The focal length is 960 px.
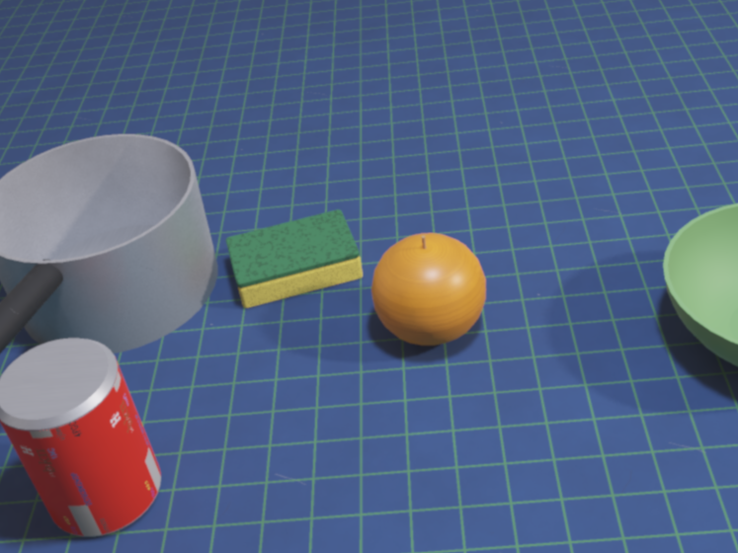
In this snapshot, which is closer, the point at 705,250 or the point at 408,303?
the point at 408,303

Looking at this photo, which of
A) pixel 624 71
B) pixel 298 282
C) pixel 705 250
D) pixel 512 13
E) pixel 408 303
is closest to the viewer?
pixel 408 303

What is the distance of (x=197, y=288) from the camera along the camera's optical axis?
2.483 feet

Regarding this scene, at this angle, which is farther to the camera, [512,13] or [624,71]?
[512,13]

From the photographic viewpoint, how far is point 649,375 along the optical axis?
0.657m

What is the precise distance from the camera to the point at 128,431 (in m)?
0.580

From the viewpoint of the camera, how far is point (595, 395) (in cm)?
64.9

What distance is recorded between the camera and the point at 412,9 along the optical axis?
1.147 meters

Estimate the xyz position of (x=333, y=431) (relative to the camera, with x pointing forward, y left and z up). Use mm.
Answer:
(652, 24, -105)

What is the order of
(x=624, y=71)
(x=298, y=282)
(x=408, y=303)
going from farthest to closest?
(x=624, y=71)
(x=298, y=282)
(x=408, y=303)

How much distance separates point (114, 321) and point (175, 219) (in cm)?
9.0

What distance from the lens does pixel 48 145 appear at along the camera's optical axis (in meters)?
0.997

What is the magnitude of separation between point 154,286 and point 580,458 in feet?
1.089

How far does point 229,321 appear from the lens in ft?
2.465

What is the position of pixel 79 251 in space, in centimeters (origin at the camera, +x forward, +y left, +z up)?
(84.0, 25.3, 2.2)

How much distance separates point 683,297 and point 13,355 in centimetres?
50.7

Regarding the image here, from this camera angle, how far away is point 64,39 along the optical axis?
119.8cm

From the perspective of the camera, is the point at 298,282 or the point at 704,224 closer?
the point at 704,224

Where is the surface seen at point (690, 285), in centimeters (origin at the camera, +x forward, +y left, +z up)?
(68.9, -23.0, -0.7)

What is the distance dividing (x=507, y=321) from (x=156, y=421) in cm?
26.5

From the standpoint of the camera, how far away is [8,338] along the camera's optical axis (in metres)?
0.615

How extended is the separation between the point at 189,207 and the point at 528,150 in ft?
1.087

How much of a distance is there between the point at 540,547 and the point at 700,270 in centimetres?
25.5
